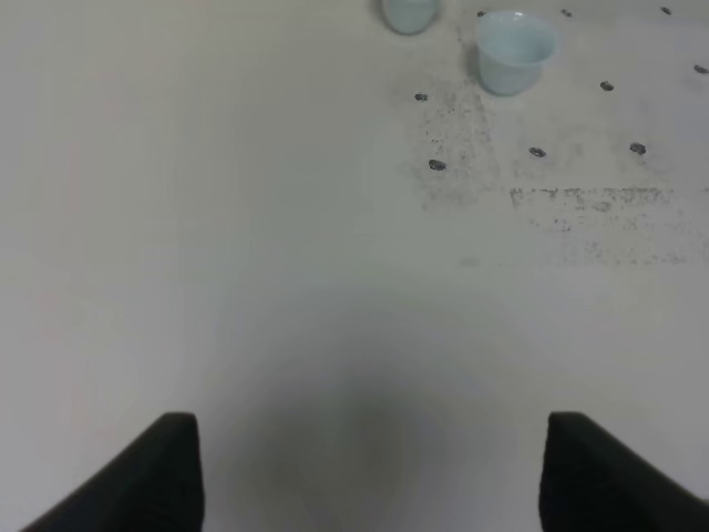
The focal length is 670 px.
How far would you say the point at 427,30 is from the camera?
51.5 centimetres

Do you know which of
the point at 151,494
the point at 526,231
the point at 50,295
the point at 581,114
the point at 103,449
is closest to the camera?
the point at 151,494

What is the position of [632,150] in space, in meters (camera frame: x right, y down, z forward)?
(0.185, -0.082, 0.461)

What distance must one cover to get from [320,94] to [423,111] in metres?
0.073

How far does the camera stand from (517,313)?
15.04 inches

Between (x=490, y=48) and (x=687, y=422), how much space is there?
0.930 feet

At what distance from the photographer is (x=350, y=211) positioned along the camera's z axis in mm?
415

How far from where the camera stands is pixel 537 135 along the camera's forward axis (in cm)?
46.3

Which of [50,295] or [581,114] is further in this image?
[581,114]

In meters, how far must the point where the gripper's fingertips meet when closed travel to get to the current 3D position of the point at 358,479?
0.211

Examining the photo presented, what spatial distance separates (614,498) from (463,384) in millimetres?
264

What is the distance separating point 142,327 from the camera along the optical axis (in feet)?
1.182

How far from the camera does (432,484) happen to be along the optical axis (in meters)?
0.324

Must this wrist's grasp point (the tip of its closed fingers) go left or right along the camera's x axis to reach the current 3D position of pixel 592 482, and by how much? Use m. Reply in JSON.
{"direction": "right", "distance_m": 0.030}

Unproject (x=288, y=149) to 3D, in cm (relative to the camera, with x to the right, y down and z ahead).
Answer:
(-4.7, -7.9, 43.9)

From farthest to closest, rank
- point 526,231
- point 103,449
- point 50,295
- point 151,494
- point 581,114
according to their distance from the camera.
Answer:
point 581,114, point 526,231, point 50,295, point 103,449, point 151,494

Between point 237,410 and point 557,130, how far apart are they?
0.289 metres

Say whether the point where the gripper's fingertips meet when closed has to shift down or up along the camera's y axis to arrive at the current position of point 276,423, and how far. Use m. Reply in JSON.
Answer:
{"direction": "down", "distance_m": 0.046}

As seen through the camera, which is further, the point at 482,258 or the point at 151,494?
the point at 482,258

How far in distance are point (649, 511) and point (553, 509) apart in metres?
0.016

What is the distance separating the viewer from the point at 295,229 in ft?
1.325

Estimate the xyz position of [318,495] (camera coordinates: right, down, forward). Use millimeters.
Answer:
(-20, 106, 317)

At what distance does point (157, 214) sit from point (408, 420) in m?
0.192

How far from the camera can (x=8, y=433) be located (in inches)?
12.73

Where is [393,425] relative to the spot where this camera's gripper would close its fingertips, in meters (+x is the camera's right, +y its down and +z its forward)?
(0.013, 0.048, 0.215)

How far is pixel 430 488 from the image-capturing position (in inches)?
12.70

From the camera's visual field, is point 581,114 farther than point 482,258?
Yes
